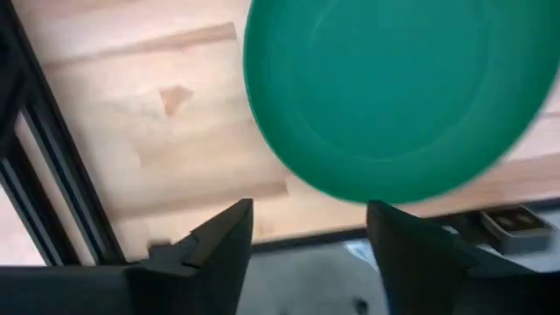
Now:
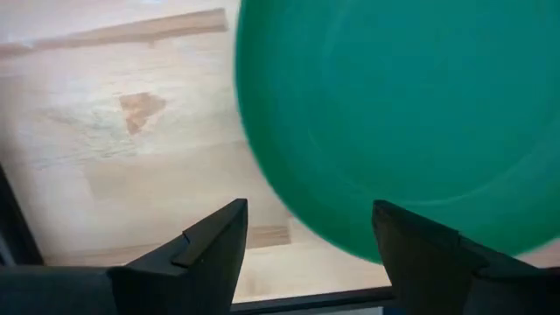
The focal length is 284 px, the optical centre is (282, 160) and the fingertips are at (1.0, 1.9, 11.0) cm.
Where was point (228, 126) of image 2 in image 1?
[240, 108]
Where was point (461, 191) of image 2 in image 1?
[418, 148]
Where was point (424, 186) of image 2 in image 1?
[391, 146]
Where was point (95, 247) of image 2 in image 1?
[144, 202]
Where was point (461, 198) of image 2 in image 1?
[418, 153]
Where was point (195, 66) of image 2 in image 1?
[213, 65]
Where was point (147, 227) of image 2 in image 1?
[181, 187]
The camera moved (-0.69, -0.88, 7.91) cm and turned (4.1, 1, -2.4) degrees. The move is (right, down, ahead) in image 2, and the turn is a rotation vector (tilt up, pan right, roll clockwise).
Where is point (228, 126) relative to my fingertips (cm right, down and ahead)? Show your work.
Same point in image 1: (240, 108)
Lens distortion: small
Without the rotation = (240, 108) rotated by (-4.1, -1, 2.4) degrees = (237, 127)
Shift in x = 237 - 228 = 9 px, too small to triangulate
Estimated depth ≈ 21.1 cm
Right of the camera = (x - centre x) · depth / focal length = (228 - 282) · 21.1 / 284 = -4.0 cm
Down from the camera = (y - centre y) · depth / focal length = (126 - 160) · 21.1 / 284 = -2.5 cm
From the fingertips = (right, down, depth) - fingertips = (-4.0, -2.5, 21.1) - (1.0, 1.9, 11.0) = (-5.0, -4.4, 10.1) cm
Between the fingers? no
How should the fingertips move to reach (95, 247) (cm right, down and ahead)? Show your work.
Same point in image 1: (144, 202)
Lens distortion: small
Without the rotation = (144, 202) rotated by (-4.1, -1, 2.4) degrees = (134, 217)
Shift in x = 134 - 95 = 39 px
Pixels from centre = 134 - 282 = -148 px
Depth = (focal length · move right - pixels from centre · move ahead) / shift = (284 · (-0.69) - (-148) · 7.91) / 39 = (-195.96 - (-1170.68)) / 39 = 974.72 / 39 = 25.0 cm
Right of the camera ≈ -16.7 cm
Down from the camera ≈ 7.8 cm
From the fingertips = (right, down, depth) - fingertips = (-16.7, 7.8, 25.0) - (1.0, 1.9, 11.0) = (-17.7, 5.9, 14.0) cm
Between the fingers? no
